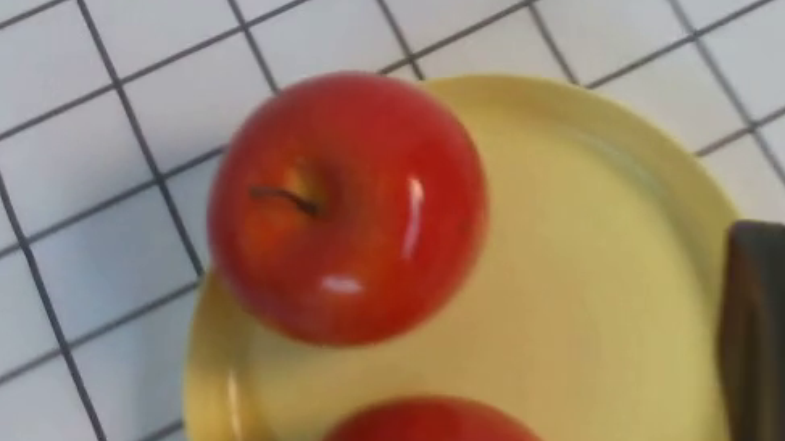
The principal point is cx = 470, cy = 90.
How many millimetres is the apple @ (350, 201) from the camera along each axis? The axes are x right, y down, z forward; give signed x, y, z.
-33, 31, 266
